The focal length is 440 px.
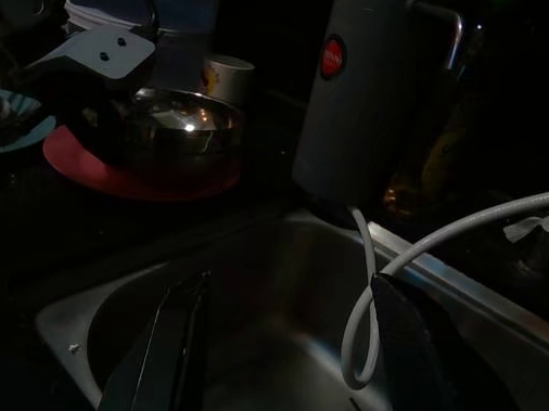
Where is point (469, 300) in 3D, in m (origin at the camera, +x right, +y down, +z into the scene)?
(0.204, 0.101, 0.465)

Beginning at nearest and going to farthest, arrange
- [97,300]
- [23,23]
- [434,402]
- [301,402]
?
[434,402] → [23,23] → [97,300] → [301,402]

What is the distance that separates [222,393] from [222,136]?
0.30 m

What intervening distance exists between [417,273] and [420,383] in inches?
17.24

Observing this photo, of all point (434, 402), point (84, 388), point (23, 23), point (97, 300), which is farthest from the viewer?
point (97, 300)

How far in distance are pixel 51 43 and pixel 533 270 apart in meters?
0.50

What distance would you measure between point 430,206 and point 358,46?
208 millimetres

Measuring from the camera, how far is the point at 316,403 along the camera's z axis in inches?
20.64

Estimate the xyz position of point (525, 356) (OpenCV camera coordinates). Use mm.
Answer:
(244, 147, 431)

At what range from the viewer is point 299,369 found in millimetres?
556

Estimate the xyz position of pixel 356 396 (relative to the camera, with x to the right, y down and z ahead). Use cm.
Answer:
(10.1, 23.7, 53.9)

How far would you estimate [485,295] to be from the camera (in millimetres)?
461

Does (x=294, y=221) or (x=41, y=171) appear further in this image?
(x=294, y=221)

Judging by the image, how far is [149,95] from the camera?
19.47 inches

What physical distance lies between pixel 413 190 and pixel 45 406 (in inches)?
16.82

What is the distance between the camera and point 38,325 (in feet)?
1.01

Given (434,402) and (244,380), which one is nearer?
(434,402)

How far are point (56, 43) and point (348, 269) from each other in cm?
38.0

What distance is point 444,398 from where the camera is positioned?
71mm

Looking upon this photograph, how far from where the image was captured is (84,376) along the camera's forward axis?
28.3cm

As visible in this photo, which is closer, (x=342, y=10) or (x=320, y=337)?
(x=342, y=10)

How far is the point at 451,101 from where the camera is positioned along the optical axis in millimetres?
472

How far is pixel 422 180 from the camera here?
0.51 m
